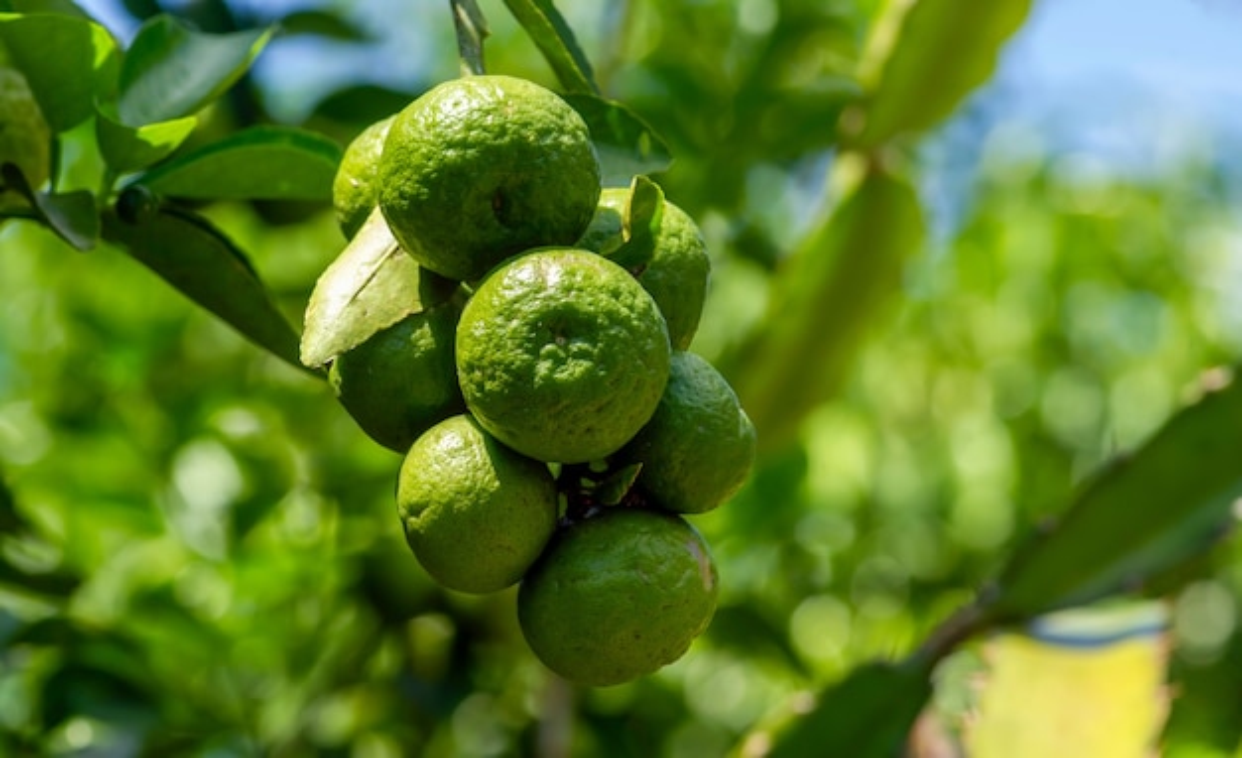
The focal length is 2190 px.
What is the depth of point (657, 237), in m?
0.497
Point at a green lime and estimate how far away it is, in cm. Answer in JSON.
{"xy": [487, 173], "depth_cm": 47.6}
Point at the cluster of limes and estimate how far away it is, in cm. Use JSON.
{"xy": [544, 379], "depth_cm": 46.1}
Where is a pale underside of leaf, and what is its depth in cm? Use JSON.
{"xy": [366, 294], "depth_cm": 48.7}
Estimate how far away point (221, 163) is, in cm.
56.6
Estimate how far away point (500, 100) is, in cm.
47.4
